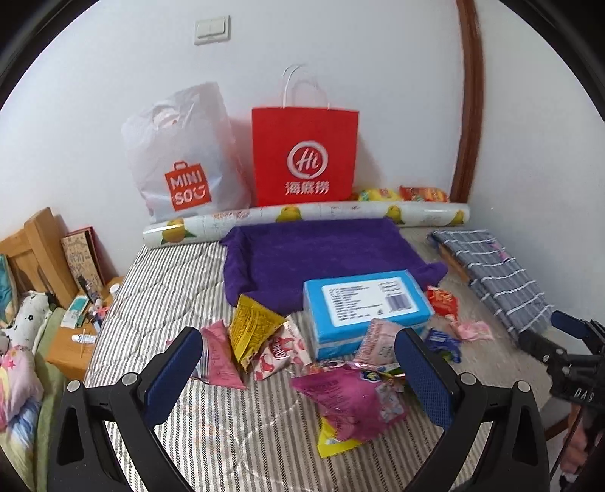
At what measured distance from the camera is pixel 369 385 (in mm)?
187

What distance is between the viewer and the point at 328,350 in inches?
10.25

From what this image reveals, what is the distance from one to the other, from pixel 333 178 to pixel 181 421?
52.3cm

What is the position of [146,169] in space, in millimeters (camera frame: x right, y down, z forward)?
(-317, -196, 382)

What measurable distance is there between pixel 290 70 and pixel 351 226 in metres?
0.420

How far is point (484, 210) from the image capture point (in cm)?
59.4

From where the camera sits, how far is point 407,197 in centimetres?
63.0

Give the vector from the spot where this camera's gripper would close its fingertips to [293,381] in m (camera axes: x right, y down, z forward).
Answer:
(-0.004, 0.079, 0.073)

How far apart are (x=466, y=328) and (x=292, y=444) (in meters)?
0.297

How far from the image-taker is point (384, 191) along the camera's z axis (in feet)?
1.985

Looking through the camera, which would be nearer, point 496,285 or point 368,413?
point 368,413

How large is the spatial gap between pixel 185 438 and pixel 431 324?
1.219 ft

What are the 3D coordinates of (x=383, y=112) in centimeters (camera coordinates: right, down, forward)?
(23.8, -42.2, 52.1)

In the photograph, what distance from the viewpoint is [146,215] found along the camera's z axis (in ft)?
1.871

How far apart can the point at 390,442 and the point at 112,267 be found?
90.7 centimetres

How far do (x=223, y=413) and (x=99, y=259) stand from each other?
738 millimetres

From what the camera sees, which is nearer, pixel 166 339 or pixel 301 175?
pixel 166 339

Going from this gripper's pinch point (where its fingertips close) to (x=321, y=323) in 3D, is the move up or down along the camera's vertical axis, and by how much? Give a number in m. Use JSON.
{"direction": "down", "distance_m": 0.031}

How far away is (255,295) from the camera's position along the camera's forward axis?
0.311 metres

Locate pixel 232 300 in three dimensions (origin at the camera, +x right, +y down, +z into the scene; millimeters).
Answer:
(-90, 50, 304)

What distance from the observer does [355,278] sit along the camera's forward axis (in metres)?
0.307

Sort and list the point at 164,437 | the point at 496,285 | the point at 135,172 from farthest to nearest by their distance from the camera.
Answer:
1. the point at 135,172
2. the point at 496,285
3. the point at 164,437

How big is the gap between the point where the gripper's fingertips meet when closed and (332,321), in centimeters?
13.2

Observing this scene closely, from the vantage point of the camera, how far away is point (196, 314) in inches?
12.87

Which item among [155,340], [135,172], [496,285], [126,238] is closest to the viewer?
[155,340]

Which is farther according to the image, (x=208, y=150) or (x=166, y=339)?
(x=208, y=150)

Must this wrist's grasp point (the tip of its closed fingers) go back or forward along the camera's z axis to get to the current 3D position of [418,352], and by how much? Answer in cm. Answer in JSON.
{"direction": "back", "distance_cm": 4.7}
